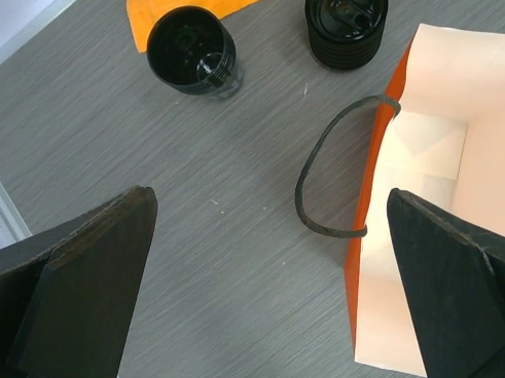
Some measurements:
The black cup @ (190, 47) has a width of 9.4 centimetres.
